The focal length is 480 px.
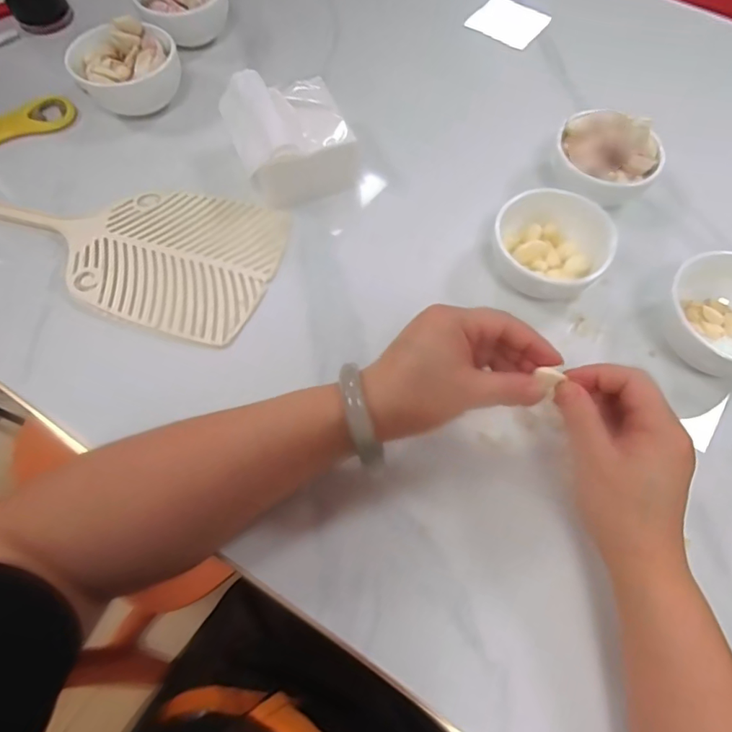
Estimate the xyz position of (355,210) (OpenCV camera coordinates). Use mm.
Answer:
(-7, -137, 432)

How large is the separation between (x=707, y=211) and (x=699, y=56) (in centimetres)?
17.9

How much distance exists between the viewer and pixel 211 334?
39.8 centimetres

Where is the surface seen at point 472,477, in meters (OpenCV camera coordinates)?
(0.075, 0.078, 0.325)

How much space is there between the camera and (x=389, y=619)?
0.283m

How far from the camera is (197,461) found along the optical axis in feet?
0.916

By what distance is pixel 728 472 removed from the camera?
31.9cm

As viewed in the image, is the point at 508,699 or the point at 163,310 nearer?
the point at 508,699

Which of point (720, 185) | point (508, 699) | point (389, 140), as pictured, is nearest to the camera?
point (508, 699)

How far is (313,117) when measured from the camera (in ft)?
1.383

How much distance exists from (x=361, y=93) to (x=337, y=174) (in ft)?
0.518

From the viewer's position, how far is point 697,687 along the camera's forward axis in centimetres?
21.1

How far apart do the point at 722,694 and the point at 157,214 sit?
1.699ft

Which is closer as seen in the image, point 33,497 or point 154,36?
point 33,497

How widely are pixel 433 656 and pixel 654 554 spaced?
138mm

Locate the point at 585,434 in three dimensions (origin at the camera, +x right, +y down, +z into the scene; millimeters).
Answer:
(122, 38, 254)

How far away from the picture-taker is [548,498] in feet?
1.018

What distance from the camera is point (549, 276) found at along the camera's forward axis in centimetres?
37.3

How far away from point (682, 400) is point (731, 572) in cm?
12.1

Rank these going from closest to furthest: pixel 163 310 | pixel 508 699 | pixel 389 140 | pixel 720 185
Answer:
pixel 508 699
pixel 163 310
pixel 389 140
pixel 720 185

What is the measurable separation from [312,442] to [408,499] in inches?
3.26

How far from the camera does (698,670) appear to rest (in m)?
0.214

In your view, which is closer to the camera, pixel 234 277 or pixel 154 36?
pixel 234 277
